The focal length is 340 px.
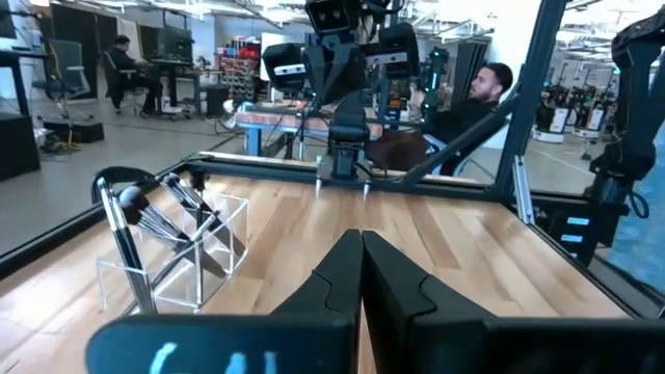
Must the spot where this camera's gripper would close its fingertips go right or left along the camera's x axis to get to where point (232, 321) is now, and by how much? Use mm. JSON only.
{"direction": "left", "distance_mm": 21}

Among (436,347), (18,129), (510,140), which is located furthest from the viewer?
(18,129)

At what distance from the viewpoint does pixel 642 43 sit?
0.666m

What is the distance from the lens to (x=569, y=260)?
52.8cm

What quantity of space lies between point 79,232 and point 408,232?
496 millimetres

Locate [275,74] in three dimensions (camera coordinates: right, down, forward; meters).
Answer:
(-0.077, -0.151, 0.439)

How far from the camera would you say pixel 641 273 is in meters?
2.035

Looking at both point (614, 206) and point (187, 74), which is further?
point (187, 74)

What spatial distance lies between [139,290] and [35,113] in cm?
440.8

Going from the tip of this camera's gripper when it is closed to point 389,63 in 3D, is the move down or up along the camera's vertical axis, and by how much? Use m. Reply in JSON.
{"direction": "up", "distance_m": 0.171}

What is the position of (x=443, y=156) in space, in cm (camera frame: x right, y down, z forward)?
(23.7, -7.4, 73.6)

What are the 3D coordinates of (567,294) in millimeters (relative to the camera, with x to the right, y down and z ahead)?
(305, 137, 436)

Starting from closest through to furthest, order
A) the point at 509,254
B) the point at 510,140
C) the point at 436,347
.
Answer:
the point at 436,347 → the point at 509,254 → the point at 510,140

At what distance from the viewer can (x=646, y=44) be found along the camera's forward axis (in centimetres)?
66.5

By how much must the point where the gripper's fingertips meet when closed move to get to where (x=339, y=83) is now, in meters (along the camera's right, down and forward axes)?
(-0.005, -0.140, 0.273)

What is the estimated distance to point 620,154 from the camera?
71.6 cm

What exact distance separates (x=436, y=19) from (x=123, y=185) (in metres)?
4.506

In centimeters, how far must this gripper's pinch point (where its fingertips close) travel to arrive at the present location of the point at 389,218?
51.9

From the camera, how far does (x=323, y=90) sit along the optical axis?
0.369m

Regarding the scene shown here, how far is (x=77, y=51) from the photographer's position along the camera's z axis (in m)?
3.812

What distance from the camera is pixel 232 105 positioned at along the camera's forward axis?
4859 mm

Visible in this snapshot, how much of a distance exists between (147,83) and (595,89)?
19.428 feet

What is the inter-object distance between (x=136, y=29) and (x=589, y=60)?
581.5 cm

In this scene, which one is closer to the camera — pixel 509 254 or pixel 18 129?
pixel 509 254

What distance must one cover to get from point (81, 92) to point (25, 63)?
0.613 metres

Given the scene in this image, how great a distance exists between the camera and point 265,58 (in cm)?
42.4

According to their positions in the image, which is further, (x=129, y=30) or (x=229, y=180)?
(x=129, y=30)
